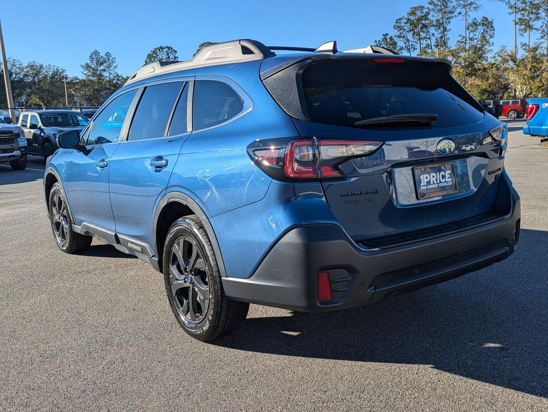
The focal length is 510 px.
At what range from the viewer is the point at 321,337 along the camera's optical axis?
3410 mm

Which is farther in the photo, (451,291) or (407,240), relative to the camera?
(451,291)

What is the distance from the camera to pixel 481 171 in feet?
10.7

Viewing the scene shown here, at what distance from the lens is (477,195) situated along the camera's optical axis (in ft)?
10.7

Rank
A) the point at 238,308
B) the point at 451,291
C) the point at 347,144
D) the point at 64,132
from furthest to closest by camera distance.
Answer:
the point at 64,132, the point at 451,291, the point at 238,308, the point at 347,144

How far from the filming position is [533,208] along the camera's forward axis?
275 inches

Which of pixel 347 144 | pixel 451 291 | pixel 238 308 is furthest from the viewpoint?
pixel 451 291

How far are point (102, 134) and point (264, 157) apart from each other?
2.68 meters

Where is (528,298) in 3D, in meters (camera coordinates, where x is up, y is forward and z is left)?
(-0.70, 3.92, -1.95)

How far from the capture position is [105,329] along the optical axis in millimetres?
3664

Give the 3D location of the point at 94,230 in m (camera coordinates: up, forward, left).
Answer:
(-0.24, 4.86, 1.71)

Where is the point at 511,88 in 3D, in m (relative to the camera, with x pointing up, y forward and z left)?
(13.18, 57.25, -26.57)

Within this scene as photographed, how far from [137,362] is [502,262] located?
341 centimetres

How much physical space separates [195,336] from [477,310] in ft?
6.71

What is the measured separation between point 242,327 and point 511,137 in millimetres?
21352

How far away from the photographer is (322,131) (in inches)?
105

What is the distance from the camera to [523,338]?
3.27 m

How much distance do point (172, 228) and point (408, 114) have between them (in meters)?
1.71

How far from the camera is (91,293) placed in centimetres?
441

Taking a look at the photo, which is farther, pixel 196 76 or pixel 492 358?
pixel 196 76

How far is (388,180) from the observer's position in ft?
9.20

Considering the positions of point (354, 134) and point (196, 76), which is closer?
point (354, 134)

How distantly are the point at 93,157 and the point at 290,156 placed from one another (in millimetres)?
2766
